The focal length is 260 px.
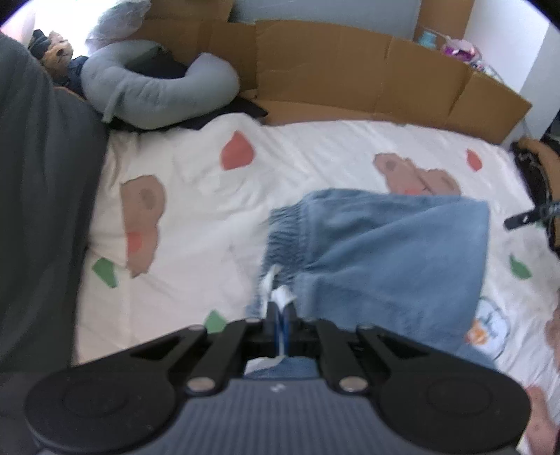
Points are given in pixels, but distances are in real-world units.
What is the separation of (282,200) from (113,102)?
294 mm

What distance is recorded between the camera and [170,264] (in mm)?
329

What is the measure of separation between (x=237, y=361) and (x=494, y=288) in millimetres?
439

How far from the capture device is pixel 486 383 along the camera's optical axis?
1.95 inches

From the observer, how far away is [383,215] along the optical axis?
0.319 meters

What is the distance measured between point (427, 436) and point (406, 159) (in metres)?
0.509

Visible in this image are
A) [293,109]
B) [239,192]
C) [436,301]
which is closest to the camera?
[436,301]

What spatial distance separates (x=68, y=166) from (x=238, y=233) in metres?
0.264

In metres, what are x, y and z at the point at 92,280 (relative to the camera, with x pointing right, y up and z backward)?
(-0.260, -0.037, -0.304)

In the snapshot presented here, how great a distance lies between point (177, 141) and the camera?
35.0 centimetres

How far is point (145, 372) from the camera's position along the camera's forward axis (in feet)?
0.204

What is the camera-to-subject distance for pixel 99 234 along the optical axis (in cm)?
30.6

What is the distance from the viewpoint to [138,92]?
0.946ft

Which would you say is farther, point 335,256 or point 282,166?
point 282,166

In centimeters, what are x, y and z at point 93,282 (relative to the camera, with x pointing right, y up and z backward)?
(-25.6, -3.9, -30.3)

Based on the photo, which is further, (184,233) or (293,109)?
(293,109)

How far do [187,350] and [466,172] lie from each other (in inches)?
24.02

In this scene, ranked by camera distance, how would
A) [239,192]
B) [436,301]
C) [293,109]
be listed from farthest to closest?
[293,109], [239,192], [436,301]

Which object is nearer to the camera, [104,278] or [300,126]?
[104,278]

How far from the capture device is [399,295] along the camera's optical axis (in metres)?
0.270

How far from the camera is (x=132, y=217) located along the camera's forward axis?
13.10 inches

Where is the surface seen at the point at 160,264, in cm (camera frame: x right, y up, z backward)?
(-15.6, -1.2, -32.8)

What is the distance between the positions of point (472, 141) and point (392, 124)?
0.241 meters
